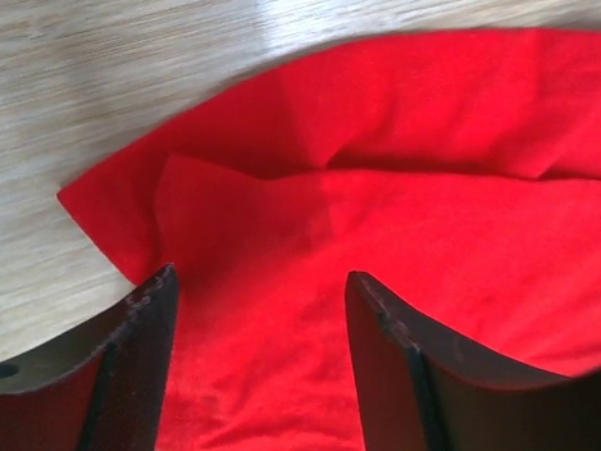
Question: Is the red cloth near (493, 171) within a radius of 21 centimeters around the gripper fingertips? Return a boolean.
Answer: True

